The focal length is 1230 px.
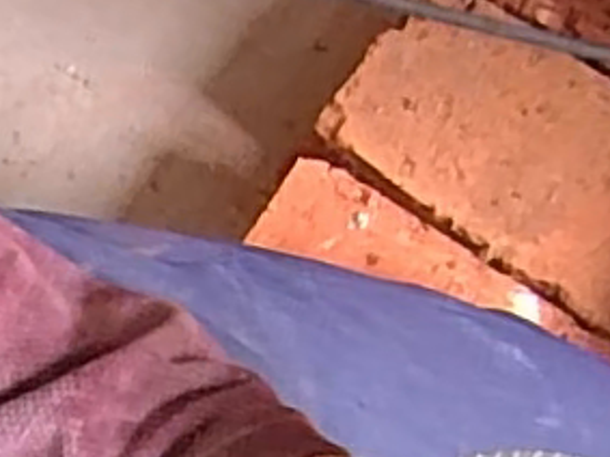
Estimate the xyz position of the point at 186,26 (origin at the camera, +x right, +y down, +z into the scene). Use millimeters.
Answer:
(-65, -111, 667)

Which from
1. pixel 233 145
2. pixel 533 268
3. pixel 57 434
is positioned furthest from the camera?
pixel 233 145

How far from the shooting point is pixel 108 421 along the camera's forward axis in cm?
30.1

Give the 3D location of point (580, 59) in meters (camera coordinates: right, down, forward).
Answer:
(0.128, -0.079, 0.570)

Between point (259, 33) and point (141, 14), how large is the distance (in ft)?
0.219

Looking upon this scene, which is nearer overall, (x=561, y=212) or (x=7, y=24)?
(x=561, y=212)

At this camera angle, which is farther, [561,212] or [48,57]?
[48,57]

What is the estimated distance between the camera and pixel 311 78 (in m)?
0.658

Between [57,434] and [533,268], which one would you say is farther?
[533,268]

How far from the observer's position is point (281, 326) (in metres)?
0.376

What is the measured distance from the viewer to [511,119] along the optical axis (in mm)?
562

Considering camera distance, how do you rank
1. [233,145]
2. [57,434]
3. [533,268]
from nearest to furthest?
1. [57,434]
2. [533,268]
3. [233,145]

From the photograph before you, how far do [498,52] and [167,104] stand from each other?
187 millimetres

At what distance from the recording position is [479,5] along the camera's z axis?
0.572 m

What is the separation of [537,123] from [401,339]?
0.667ft

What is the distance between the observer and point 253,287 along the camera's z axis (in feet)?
1.266

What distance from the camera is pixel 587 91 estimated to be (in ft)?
1.861

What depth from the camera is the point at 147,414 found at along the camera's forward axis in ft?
1.013

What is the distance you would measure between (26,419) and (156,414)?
33 mm

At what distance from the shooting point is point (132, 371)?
0.307 meters

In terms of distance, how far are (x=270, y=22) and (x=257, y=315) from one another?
324 mm

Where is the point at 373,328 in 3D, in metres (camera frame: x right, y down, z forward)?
(0.022, 0.031, 0.391)

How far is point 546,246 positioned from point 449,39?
0.105 metres
